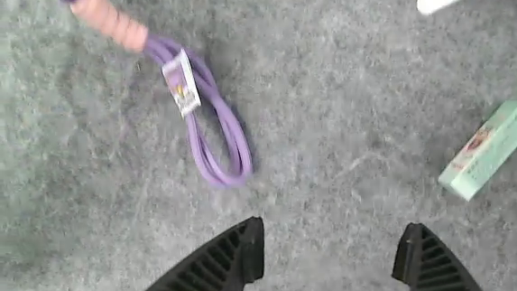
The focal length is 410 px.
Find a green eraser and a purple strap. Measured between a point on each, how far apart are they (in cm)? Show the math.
Green eraser: at (489, 148), depth ≈ 22.5 cm
Purple strap: at (211, 134), depth ≈ 24.4 cm
Gap in the image plane ≈ 15.8 cm
Depth gap = 24.4 - 22.5 = 1.9 cm
Distance = √(gap in the image plane² + depth gap²) = √(15.8² + 1.9²) = 15.9 cm
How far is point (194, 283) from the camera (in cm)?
10.0
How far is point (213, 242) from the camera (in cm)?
11.5
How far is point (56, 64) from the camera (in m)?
0.24
